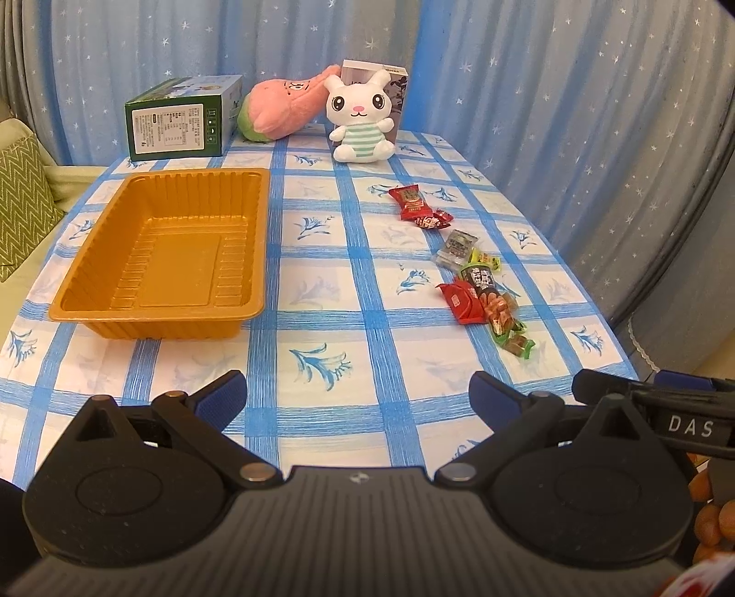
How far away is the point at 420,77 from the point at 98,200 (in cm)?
82.3

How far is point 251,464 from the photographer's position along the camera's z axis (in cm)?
6.2

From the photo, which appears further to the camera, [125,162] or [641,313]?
[641,313]

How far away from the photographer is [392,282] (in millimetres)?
417

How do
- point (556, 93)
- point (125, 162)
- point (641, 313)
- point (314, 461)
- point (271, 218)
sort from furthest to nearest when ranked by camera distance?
1. point (641, 313)
2. point (556, 93)
3. point (125, 162)
4. point (271, 218)
5. point (314, 461)

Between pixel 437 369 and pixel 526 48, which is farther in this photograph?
pixel 526 48

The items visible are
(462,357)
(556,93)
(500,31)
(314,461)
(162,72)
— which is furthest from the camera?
(162,72)

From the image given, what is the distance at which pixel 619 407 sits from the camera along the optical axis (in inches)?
2.72

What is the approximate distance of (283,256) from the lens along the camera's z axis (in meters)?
0.42

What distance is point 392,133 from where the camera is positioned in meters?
0.68

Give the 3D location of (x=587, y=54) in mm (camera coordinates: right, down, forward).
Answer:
(641, -657, 621)

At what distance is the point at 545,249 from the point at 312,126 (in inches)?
23.80

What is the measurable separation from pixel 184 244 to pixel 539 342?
46.8 centimetres

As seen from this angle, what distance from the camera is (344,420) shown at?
0.28 m

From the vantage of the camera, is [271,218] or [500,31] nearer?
[271,218]

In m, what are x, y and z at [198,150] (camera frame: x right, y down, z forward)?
(-0.310, -0.271, 0.578)

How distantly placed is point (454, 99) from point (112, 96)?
1136mm

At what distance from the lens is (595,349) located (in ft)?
1.24

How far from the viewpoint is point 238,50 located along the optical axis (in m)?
0.76

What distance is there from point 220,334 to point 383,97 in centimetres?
52.0

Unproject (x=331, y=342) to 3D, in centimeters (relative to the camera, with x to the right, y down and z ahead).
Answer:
(-2.6, 5.3, 33.9)

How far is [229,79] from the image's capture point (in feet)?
2.11

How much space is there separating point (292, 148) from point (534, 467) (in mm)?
710
